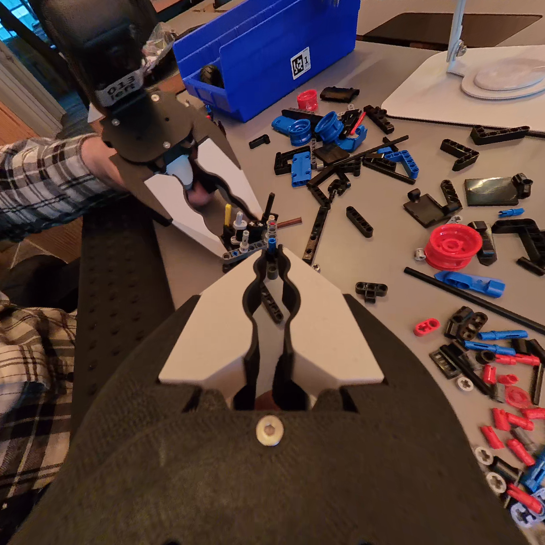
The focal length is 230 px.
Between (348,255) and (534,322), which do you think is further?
(348,255)

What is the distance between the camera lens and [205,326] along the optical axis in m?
0.08

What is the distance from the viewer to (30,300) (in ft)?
1.38

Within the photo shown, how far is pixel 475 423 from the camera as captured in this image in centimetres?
12.8

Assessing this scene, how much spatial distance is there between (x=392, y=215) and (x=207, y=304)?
20.1 cm

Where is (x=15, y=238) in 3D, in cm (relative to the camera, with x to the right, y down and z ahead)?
(-36.6, -4.8, 32.6)

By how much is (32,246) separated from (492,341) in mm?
2882

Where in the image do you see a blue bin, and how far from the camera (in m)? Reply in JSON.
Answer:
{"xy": [265, 44], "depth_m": 0.342}

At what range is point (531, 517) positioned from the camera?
0.342ft

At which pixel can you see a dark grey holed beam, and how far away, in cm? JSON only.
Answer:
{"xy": [272, 231], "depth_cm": 16.4}

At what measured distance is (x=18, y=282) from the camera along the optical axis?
0.44m

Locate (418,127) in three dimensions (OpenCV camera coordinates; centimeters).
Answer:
(17.3, -17.2, 27.1)

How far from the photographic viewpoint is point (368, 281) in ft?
0.62

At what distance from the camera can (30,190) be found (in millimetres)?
277

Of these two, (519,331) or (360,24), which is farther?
(360,24)

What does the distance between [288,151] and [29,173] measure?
0.32 m

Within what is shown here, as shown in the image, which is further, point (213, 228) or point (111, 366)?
point (213, 228)

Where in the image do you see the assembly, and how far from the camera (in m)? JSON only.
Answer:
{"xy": [244, 236], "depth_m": 0.187}

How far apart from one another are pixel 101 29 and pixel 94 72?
0.092ft

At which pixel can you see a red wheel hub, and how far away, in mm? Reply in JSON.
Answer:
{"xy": [454, 241], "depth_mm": 172}

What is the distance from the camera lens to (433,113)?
27.0cm
